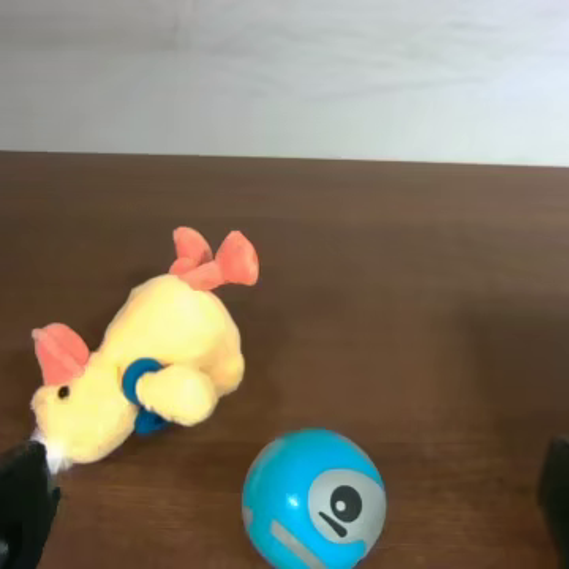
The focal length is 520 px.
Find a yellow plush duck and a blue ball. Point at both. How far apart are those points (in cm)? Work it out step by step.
Yellow plush duck: pixel (165, 365), depth ~ 25.9 cm
Blue ball: pixel (312, 484), depth ~ 19.0 cm
Gap in the image plane ~ 8.0 cm
Depth gap = 25.9 - 19.0 = 6.9 cm
Straight-line distance = sqrt(gap in the image plane**2 + depth gap**2) = sqrt(8.0**2 + 6.9**2) = 10.6 cm
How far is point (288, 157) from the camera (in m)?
0.60
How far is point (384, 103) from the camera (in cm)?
56.3
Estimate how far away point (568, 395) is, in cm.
30.5
